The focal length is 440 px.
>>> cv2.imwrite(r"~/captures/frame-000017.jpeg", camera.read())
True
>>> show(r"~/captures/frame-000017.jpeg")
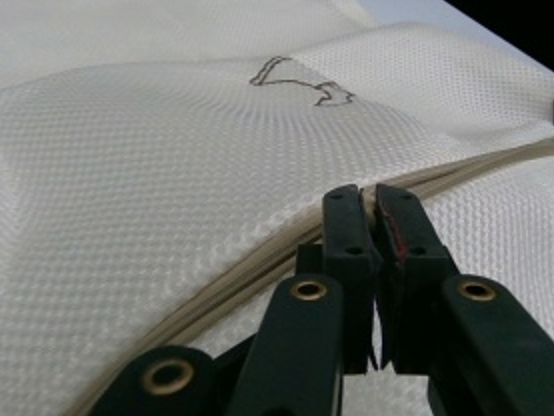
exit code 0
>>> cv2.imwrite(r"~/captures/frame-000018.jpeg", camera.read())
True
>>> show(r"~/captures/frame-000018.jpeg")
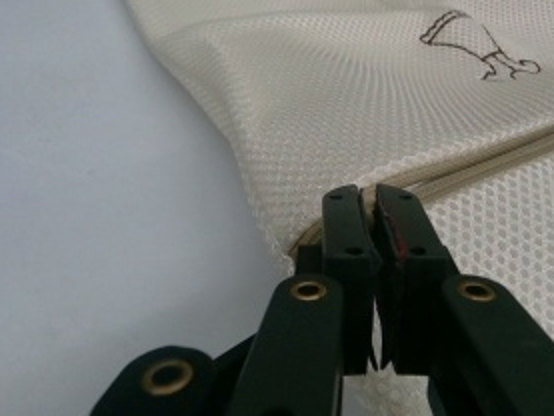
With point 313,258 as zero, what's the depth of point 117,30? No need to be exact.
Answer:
Around 189 mm, I think.
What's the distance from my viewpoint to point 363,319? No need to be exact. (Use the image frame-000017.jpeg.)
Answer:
Estimated at 80 mm.
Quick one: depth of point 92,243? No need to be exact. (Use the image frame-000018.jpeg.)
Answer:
Close to 198 mm.
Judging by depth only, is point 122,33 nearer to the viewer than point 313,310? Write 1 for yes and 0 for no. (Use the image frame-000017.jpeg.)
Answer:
0
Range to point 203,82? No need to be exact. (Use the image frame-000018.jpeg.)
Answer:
It's about 233 mm away.
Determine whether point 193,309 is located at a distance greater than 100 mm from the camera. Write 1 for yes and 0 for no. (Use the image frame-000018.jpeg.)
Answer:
1
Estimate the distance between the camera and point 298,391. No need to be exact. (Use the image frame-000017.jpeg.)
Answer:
Depth: 54 mm.
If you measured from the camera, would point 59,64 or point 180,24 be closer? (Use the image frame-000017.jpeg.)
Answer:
The nearer one is point 59,64.
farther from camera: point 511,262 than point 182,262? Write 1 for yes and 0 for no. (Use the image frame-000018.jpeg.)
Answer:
0
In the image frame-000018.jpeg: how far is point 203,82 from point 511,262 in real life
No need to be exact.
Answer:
Around 173 mm.
